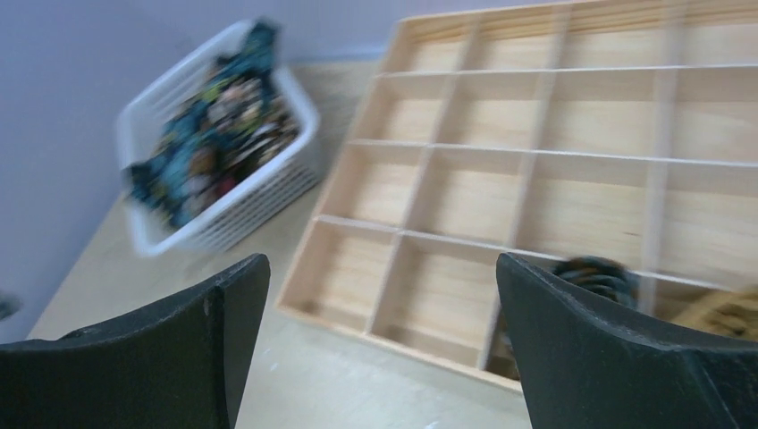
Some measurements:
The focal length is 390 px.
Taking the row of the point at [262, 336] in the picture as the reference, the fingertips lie above it.
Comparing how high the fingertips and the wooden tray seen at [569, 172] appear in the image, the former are lower.
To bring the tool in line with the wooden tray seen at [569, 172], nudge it right.
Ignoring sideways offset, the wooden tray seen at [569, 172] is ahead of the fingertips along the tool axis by 202 mm.
